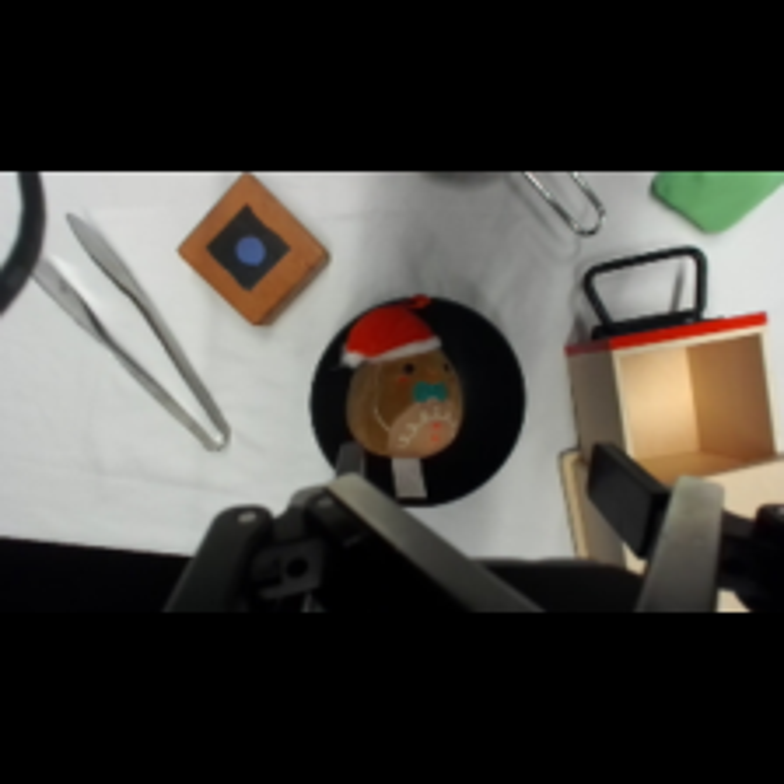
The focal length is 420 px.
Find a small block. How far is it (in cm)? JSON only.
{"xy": [250, 246], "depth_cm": 34.7}
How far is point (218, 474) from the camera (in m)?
0.419
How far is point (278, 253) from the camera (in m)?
0.348
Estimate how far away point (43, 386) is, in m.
0.402
